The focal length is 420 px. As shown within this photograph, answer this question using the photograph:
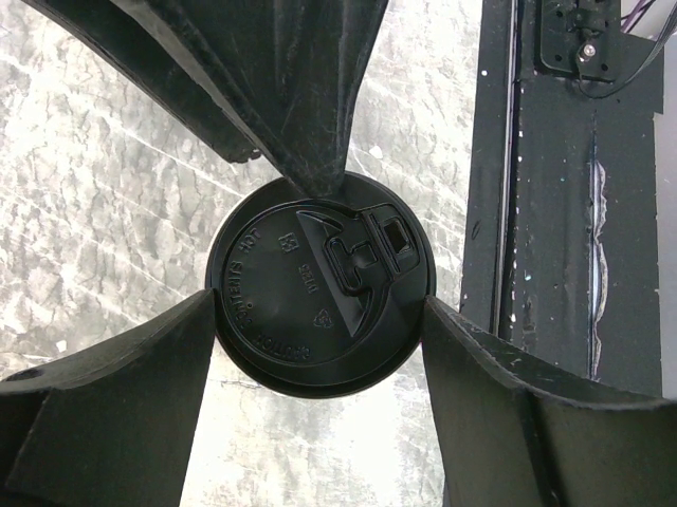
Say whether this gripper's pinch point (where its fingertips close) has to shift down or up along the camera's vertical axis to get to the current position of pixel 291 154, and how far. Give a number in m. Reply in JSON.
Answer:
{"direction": "up", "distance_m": 0.045}

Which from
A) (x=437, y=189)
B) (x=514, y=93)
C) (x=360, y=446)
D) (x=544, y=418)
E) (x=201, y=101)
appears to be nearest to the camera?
(x=544, y=418)

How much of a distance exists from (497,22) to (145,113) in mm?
287

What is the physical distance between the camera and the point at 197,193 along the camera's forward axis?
0.925 feet

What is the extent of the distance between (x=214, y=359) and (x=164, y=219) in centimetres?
9.9

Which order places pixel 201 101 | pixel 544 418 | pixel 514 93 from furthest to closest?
pixel 514 93
pixel 201 101
pixel 544 418

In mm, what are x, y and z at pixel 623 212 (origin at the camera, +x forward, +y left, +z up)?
(316, -221, 33)

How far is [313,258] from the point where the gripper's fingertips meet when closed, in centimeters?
1.7

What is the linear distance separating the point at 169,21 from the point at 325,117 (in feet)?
0.15

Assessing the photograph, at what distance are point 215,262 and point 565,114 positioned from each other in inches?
12.18

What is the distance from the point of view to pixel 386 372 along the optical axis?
0.471 ft

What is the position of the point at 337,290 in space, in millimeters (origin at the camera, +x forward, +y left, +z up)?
(148, 0, -12)

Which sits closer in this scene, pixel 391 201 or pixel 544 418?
pixel 544 418

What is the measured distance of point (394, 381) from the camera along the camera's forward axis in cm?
27.9

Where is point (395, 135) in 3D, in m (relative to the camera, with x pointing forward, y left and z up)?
(0.307, -0.043, 0.090)

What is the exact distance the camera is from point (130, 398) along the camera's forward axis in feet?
0.28

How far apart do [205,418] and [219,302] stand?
14.9 cm

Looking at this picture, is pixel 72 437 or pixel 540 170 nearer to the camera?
pixel 72 437

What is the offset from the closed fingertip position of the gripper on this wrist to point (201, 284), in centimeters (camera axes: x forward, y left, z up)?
(12.4, 8.3, -0.1)

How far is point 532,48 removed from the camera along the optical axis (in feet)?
1.10

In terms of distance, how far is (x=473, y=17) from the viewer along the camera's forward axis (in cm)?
33.3

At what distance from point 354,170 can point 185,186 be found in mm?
118

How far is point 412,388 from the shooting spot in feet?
0.92

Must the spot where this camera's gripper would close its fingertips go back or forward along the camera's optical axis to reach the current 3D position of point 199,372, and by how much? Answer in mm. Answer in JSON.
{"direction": "back", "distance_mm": 23}

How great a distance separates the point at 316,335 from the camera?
0.474ft

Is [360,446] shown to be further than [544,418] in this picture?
Yes

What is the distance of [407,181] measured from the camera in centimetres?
30.3
